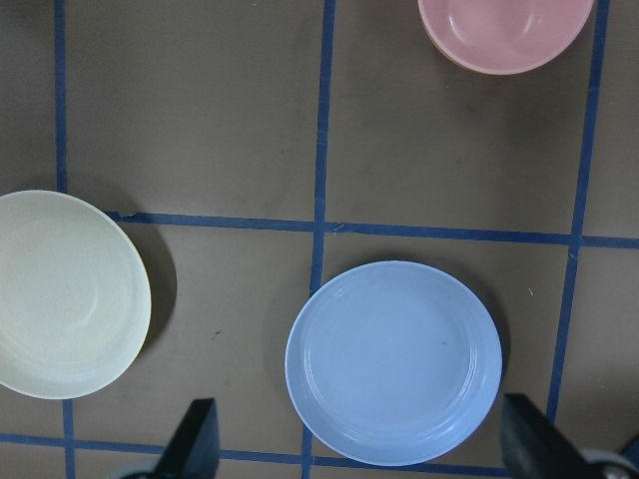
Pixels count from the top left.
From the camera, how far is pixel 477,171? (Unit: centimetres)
Roughly 42.9 centimetres.
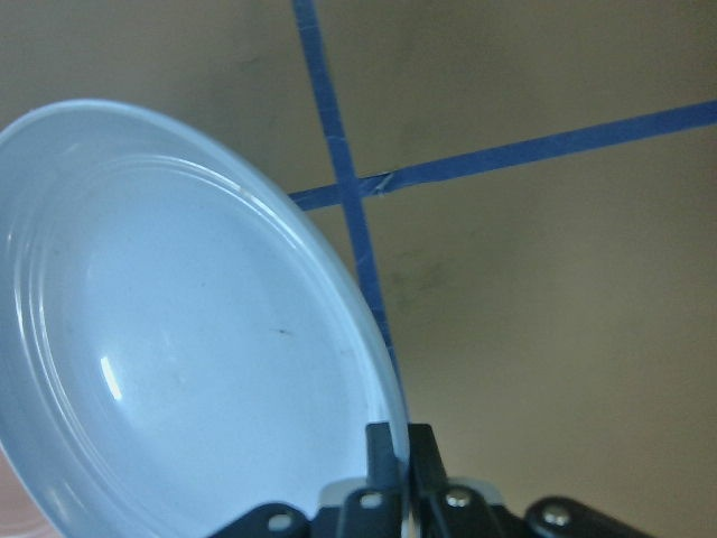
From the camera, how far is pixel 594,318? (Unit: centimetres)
Roughly 25.0 centimetres.
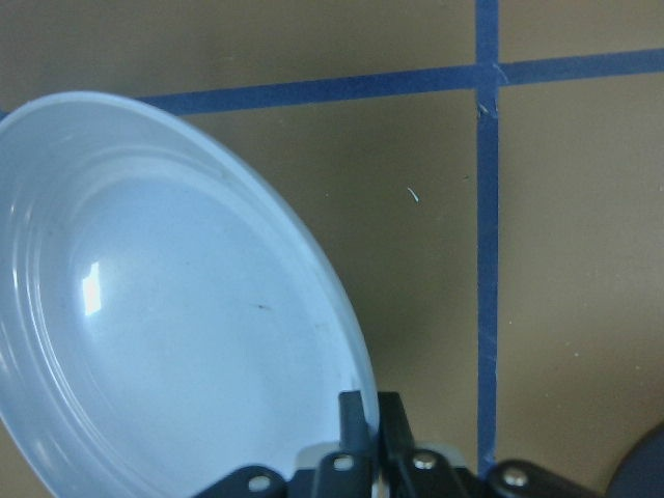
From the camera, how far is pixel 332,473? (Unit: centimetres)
Roughly 11.0 centimetres.
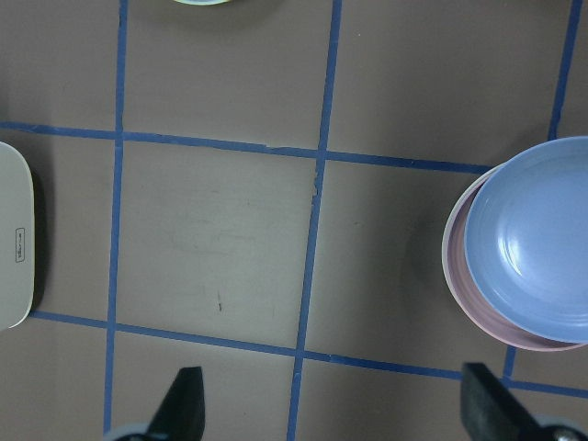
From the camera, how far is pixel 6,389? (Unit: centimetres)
Roughly 57.1 centimetres.
